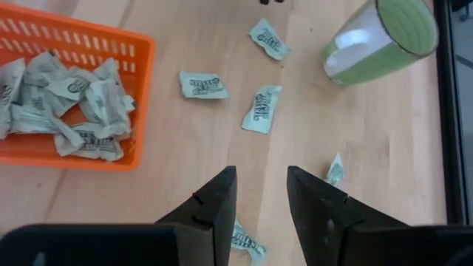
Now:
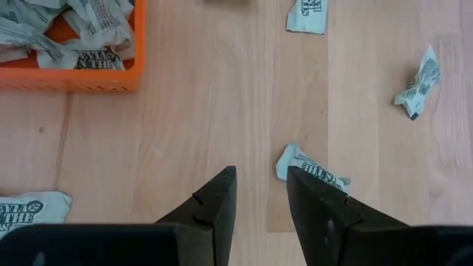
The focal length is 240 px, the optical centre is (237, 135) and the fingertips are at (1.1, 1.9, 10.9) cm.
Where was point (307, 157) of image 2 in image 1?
[240, 227]
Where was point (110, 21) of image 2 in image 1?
[116, 119]
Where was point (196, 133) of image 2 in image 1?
[160, 200]
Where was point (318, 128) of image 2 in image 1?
[253, 204]
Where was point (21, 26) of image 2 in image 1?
[45, 110]
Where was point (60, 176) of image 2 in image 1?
[48, 218]
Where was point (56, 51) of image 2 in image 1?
[69, 133]
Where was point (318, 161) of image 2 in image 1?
[248, 230]
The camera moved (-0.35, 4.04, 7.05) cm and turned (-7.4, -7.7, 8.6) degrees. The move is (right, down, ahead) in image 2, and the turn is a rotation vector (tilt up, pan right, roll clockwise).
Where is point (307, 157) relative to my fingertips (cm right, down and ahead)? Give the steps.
Same point in image 1: (240, 227)
Lens distortion: small
Without the rotation = (240, 227) rotated by (7.4, 7.7, -8.6) degrees = (283, 190)
Parallax in y = 190 − 157 = 33 px
Pixels from centre = 190 − 135 = 55 px
Depth = (focal length × move down − pixels from centre × move ahead) / parallax = (240 × 4.04 − 55 × 7.05) / 33 = (969.6 − 387.75) / 33 = 581.85 / 33 = 17.6 cm
Right of the camera = (x − centre x) × depth / focal length = (307 − 237) × 17.6 / 240 = 5.1 cm
Down from the camera = (y − centre y) × depth / focal length = (157 − 135) × 17.6 / 240 = 1.6 cm
From the fingertips = (right, down, depth) − fingertips = (5.1, 1.6, 17.6) − (1.1, 1.9, 10.9) = (4.0, -0.3, 6.7) cm
Would closing now pinch that exact spot? no
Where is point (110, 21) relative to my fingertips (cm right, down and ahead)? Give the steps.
Same point in image 1: (116, 119)
Lens distortion: small
Without the rotation = (116, 119) rotated by (7.4, 7.7, -8.6) degrees = (150, 105)
Parallax in y = 105 − 21 = 84 px
Pixels from centre = 105 − 135 = -30 px
Depth = (focal length × move down − pixels from centre × move ahead) / parallax = (240 × 4.04 − (-30) × 7.05) / 84 = (969.6 − (-211.5)) / 84 = 1181.1 / 84 = 14.1 cm
Right of the camera ≈ -7.6 cm
Down from the camera ≈ -6.8 cm
From the fingertips = (right, down, depth) − fingertips = (-7.6, -6.8, 14.1) − (1.1, 1.9, 10.9) = (-8.7, -8.7, 3.2) cm
Would closing now pinch that exact spot? no
